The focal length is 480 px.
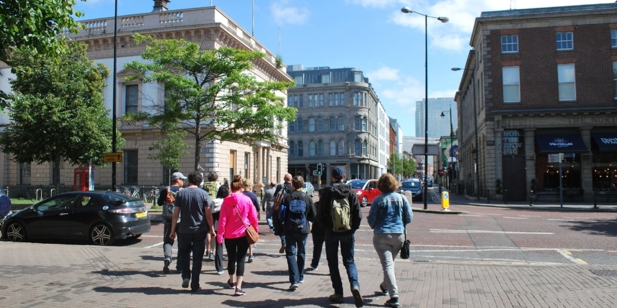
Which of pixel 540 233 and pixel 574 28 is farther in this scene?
pixel 574 28

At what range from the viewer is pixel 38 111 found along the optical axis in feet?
72.7

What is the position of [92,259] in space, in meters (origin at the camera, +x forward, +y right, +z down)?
(9.39, -4.27, 2.09)

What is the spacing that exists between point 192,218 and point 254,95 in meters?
15.0

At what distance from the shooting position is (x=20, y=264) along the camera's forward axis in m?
8.81

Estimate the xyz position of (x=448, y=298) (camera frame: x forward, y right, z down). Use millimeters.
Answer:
(6547, 1932, 1991)

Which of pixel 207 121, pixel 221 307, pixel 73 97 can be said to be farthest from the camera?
pixel 207 121

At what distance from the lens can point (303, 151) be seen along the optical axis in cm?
7581

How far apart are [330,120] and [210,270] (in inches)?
2641

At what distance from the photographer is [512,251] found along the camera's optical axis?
11273 millimetres

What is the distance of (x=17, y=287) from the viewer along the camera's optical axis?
278 inches

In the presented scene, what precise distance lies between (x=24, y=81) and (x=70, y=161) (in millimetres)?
4541

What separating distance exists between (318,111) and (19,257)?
218 ft

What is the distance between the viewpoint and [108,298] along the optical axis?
6477 millimetres

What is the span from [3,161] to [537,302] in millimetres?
40525

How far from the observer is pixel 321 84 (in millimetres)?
74500

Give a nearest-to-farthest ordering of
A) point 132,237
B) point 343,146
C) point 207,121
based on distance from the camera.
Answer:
point 132,237
point 207,121
point 343,146

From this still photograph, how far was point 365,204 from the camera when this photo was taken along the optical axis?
86.4ft

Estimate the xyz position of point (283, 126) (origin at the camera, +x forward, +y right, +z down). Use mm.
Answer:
(23141, -1216, -1336)

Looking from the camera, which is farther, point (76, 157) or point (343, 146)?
point (343, 146)

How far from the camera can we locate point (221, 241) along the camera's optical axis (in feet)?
25.2

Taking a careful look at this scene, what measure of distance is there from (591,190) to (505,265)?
26068 millimetres

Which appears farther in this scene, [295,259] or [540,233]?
[540,233]
